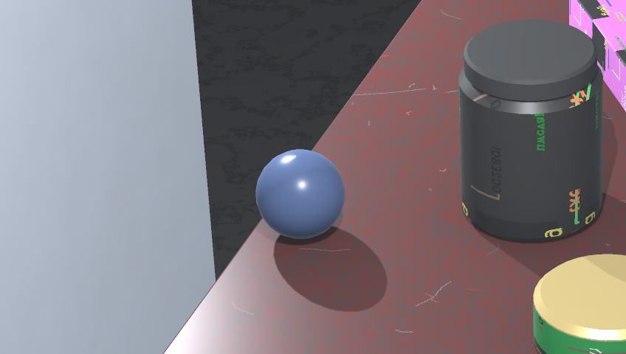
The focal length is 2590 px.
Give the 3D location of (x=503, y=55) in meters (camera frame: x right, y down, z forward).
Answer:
(0.114, -0.073, 1.552)

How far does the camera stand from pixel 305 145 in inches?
127.38

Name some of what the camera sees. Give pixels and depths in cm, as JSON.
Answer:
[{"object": "jar", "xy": [531, 130], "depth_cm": 153.6}]

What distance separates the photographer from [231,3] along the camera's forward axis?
3.572m

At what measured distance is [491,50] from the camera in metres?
1.558

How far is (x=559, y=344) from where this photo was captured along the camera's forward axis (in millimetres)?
1456

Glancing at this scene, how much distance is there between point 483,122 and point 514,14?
0.303m

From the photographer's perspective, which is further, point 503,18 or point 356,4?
point 356,4

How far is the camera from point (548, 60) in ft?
5.067

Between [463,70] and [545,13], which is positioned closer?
[463,70]

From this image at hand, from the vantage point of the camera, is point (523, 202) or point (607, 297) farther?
point (523, 202)

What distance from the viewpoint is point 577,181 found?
156.5cm

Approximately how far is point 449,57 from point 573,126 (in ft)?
0.843

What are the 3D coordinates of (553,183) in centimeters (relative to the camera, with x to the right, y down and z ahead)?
(14.4, 0.4, 155.7)

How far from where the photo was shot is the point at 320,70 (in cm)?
339.8

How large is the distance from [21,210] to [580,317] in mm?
523

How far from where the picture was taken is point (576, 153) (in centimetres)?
155.4

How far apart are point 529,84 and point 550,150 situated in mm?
46
